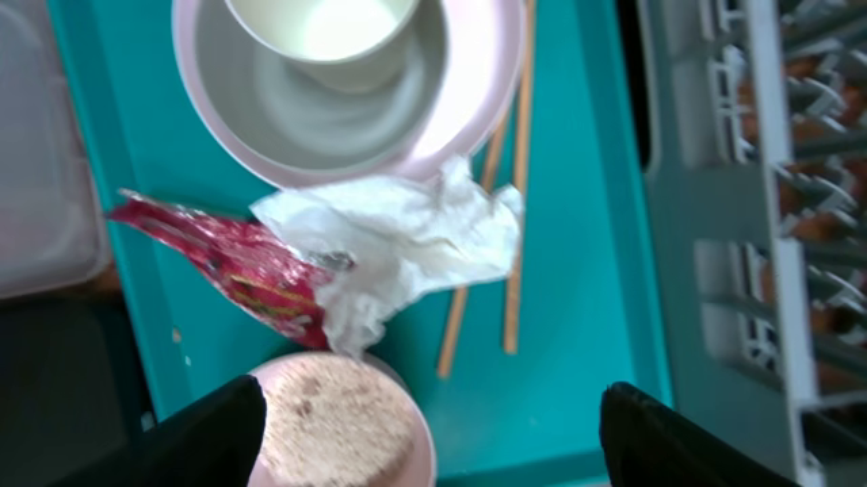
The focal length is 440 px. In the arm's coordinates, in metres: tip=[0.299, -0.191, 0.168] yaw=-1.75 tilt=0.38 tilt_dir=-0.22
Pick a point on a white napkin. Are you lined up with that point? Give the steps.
White napkin: pixel (428, 236)
Spot straight below the gripper: (428, 291)
Gap right in the image: about 0.000 m
Gap up in the image: about 0.028 m
Image right, in the arm's axes = (cos(yaw), sin(yaw)) = (cos(-1.75), sin(-1.75)) = (-0.178, -0.984)
Image up, in the arm's axes = (-sin(yaw), cos(yaw)) = (0.984, -0.178)
Move = gap right * image right + gap up * image up = 0.000 * (-0.178, -0.984) + 0.028 * (0.984, -0.178) = (0.028, -0.005) m
New position = tip + move = (0.299, -0.191) + (0.028, -0.005) = (0.327, -0.196) m
Length of the move = sqrt(0.028^2 + (-0.005)^2) = 0.028 m
Lined up (within 0.02 m)? 0.028 >= 0.02, so no
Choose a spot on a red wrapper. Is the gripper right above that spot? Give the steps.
Red wrapper: pixel (260, 275)
Spot straight below the gripper: (428, 291)
Gap right in the image: about -0.094 m
Gap up in the image: about 0.004 m
Image right, in the arm's axes = (cos(yaw), sin(yaw)) = (cos(-1.75), sin(-1.75)) = (-0.178, -0.984)
Image up, in the arm's axes = (-sin(yaw), cos(yaw)) = (0.984, -0.178)
Move = gap right * image right + gap up * image up = -0.094 * (-0.178, -0.984) + 0.004 * (0.984, -0.178) = (0.021, 0.092) m
New position = tip + move = (0.299, -0.191) + (0.021, 0.092) = (0.320, -0.099) m
Length of the move = sqrt(0.021^2 + 0.092^2) = 0.094 m
Lined up (within 0.02 m)? 0.094 >= 0.02, so no
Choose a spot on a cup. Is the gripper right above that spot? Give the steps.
Cup: pixel (342, 38)
Spot straight below the gripper: (428, 291)
Gap right in the image: about -0.033 m
Gap up in the image: about 0.104 m
Image right, in the arm's axes = (cos(yaw), sin(yaw)) = (cos(-1.75), sin(-1.75)) = (-0.178, -0.984)
Image up, in the arm's axes = (-sin(yaw), cos(yaw)) = (0.984, -0.178)
Move = gap right * image right + gap up * image up = -0.033 * (-0.178, -0.984) + 0.104 * (0.984, -0.178) = (0.108, 0.014) m
New position = tip + move = (0.299, -0.191) + (0.108, 0.014) = (0.407, -0.177) m
Length of the move = sqrt(0.108^2 + 0.014^2) = 0.109 m
Lined up (within 0.02 m)? 0.109 >= 0.02, so no
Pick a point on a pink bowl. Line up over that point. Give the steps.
Pink bowl: pixel (426, 451)
Spot straight below the gripper: (428, 291)
Gap right in the image: about 0.000 m
Gap up in the image: about -0.092 m
Image right, in the arm's axes = (cos(yaw), sin(yaw)) = (cos(-1.75), sin(-1.75)) = (-0.178, -0.984)
Image up, in the arm's axes = (-sin(yaw), cos(yaw)) = (0.984, -0.178)
Move = gap right * image right + gap up * image up = 0.000 * (-0.178, -0.984) + (-0.092) * (0.984, -0.178) = (-0.091, 0.016) m
New position = tip + move = (0.299, -0.191) + (-0.091, 0.016) = (0.208, -0.175) m
Length of the move = sqrt((-0.091)^2 + 0.016^2) = 0.092 m
Lined up already (within 0.02 m)? 0.092 >= 0.02, so no
